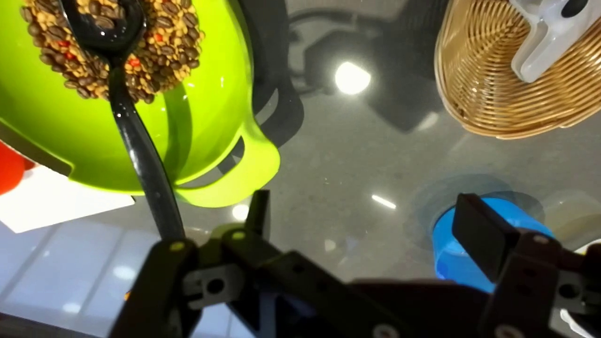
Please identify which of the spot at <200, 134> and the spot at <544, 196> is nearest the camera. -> spot at <200, 134>
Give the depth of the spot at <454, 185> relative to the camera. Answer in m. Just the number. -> 0.36
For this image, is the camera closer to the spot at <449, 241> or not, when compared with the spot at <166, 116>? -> No.
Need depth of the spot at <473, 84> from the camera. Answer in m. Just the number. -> 0.27
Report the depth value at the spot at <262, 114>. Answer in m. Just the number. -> 0.31
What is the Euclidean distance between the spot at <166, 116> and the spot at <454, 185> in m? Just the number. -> 0.29
